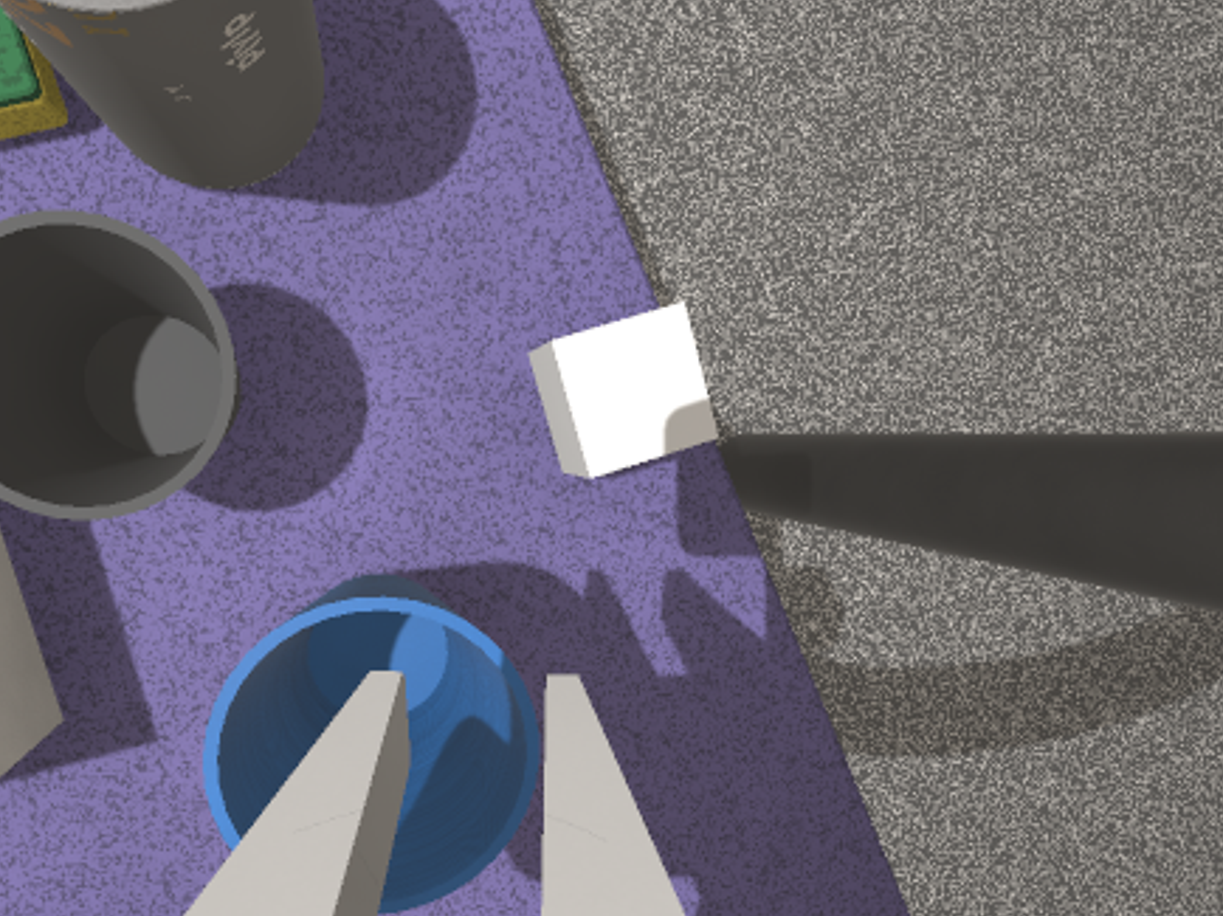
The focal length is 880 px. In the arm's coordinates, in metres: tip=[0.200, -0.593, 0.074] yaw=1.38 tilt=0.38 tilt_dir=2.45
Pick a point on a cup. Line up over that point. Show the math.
Cup: pixel (449, 728)
Where the gripper would land: (444, 619)
Gap right in the picture ≈ 0.006 m
Gap up in the picture ≈ -0.047 m
Picture right, in the arm's axes = (cos(yaw), sin(yaw)) = (cos(1.38), sin(1.38)) = (0.190, 0.982)
Picture up, in the arm's axes = (-sin(yaw), cos(yaw)) = (-0.982, 0.190)
Move = gap right · picture right + gap up · picture up = 0.006 · (0.190, 0.982) + (-0.047) · (-0.982, 0.190) = (0.047, -0.003) m
Goal = tip + move = (0.200, -0.593) + (0.047, -0.003) = (0.247, -0.596) m
Distance to move = √(0.047² + (-0.003)²) = 0.047 m
Lined up before moving (within 0.02 m)? 0.047 ≥ 0.02, so no
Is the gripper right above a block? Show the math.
Block: pixel (624, 393)
Where the gripper would land: (444, 619)
Gap right in the picture ≈ 0.056 m
Gap up in the picture ≈ 0.054 m
Picture right, in the arm's axes = (cos(yaw), sin(yaw)) = (cos(1.38), sin(1.38)) = (0.190, 0.982)
Picture up, in the arm's axes = (-sin(yaw), cos(yaw)) = (-0.982, 0.190)
Move = gap right · picture right + gap up · picture up = 0.056 · (0.190, 0.982) + 0.054 · (-0.982, 0.190) = (-0.042, 0.065) m
Goal = tip + move = (0.200, -0.593) + (-0.042, 0.065) = (0.158, -0.528) m
Distance to move = √((-0.042)² + 0.065²) = 0.077 m
Lined up (within 0.02 m)? 0.077 ≥ 0.02, so no
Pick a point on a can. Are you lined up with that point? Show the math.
Can: pixel (153, 7)
Where the gripper would land: (444, 619)
Gap right in the picture ≈ -0.053 m
Gap up in the picture ≈ 0.114 m
Picture right, in the arm's axes = (cos(yaw), sin(yaw)) = (cos(1.38), sin(1.38)) = (0.190, 0.982)
Picture up, in the arm's axes = (-sin(yaw), cos(yaw)) = (-0.982, 0.190)
Move = gap right · picture right + gap up · picture up = -0.053 · (0.190, 0.982) + 0.114 · (-0.982, 0.190) = (-0.122, -0.030) m
Goal = tip + move = (0.200, -0.593) + (-0.122, -0.030) = (0.078, -0.623) m
Distance to move = √((-0.122)² + (-0.030)²) = 0.126 m
Lined up (within 0.02 m)? 0.126 ≥ 0.02, so no
